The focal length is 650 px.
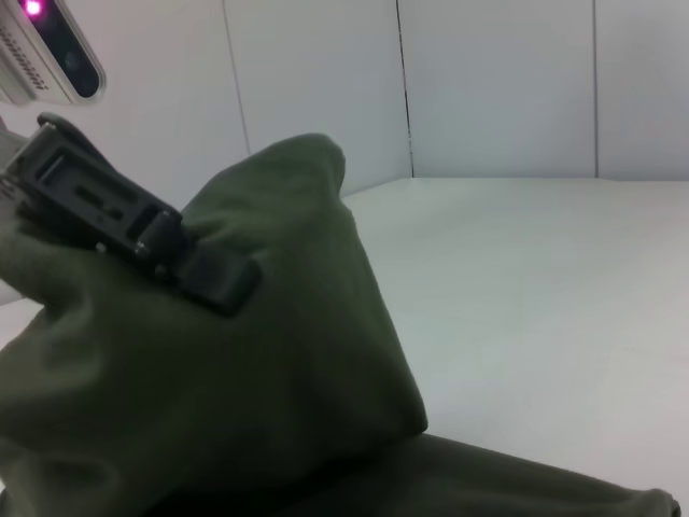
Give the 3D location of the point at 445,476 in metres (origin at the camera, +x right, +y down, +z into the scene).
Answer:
(0.048, 0.108, 0.331)

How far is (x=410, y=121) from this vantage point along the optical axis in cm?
131.1

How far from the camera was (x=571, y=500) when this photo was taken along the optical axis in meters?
0.303

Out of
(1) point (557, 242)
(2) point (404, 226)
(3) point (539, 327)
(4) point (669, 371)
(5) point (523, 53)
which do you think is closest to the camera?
(4) point (669, 371)

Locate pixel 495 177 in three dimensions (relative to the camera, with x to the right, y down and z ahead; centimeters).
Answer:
(26.8, -15.6, 120.6)

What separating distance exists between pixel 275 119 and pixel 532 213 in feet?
1.475

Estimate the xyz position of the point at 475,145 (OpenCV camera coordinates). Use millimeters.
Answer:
(232, -215, 1216)

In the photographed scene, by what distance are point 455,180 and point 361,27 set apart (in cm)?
33.0

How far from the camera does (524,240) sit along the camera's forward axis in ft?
2.552

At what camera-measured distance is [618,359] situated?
17.91 inches

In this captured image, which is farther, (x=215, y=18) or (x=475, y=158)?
(x=475, y=158)

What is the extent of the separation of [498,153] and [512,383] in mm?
815

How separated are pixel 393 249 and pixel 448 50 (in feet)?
1.779

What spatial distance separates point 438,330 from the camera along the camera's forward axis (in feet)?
1.786

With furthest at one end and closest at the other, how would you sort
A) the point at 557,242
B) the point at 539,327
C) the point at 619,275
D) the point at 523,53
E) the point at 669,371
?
the point at 523,53
the point at 557,242
the point at 619,275
the point at 539,327
the point at 669,371

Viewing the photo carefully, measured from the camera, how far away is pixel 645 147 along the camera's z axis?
3.270 feet

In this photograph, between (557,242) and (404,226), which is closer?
(557,242)

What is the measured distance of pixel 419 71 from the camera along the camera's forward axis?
1.256 m

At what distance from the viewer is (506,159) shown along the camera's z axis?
117.9 centimetres

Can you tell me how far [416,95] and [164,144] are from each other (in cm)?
54.1

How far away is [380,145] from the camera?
50.31 inches

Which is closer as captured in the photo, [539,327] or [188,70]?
[539,327]

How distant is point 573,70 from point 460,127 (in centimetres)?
24.5
